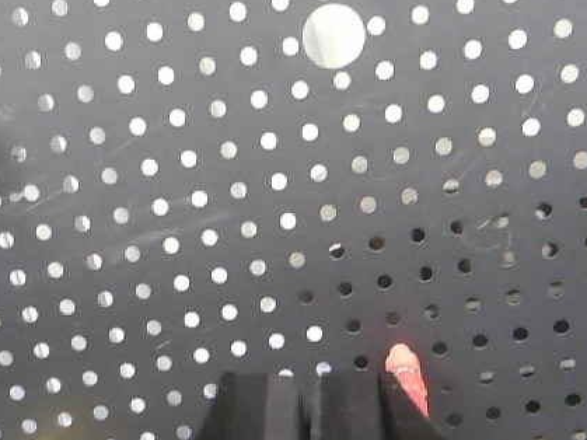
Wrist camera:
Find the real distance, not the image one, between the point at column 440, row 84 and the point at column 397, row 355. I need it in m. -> Approx. 0.108 metres
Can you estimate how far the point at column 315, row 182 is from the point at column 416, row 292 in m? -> Approx. 0.059 metres
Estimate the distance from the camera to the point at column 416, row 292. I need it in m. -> Approx. 0.275 metres
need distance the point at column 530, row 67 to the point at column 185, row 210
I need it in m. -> Approx. 0.142 metres
